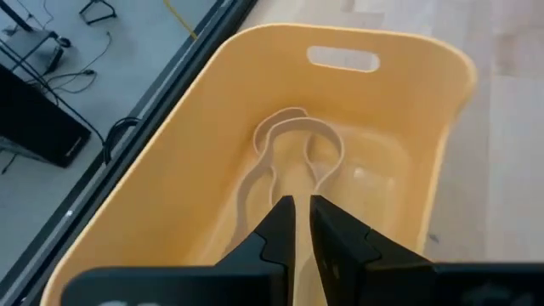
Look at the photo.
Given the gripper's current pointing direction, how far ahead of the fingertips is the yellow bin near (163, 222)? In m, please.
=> I'd say 0.042 m.
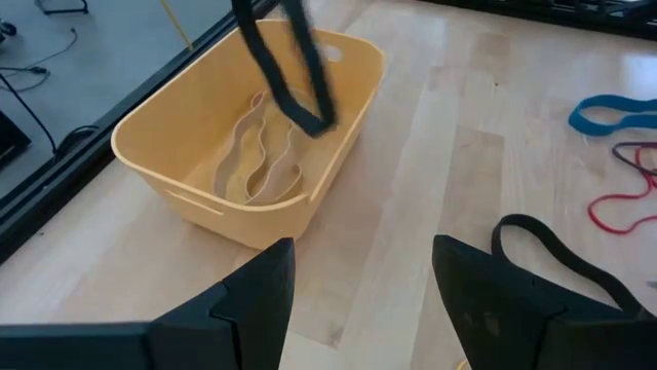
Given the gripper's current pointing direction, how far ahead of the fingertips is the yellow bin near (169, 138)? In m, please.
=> I'd say 0.167 m.
